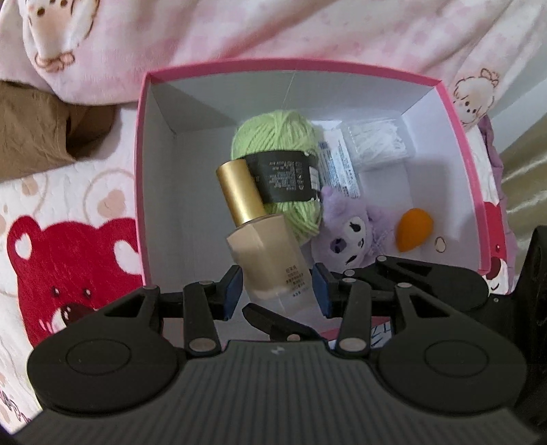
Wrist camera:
I'd like the distance from the camera to the white printed packet near (x=338, y=164).
Answer: about 25.3 centimetres
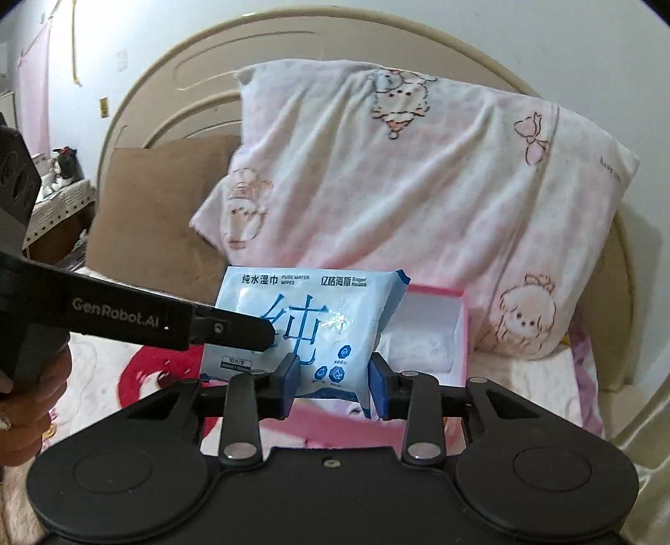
I'd like the distance from the camera to the box near (x=463, y=319).
Answer: about 36.9 centimetres
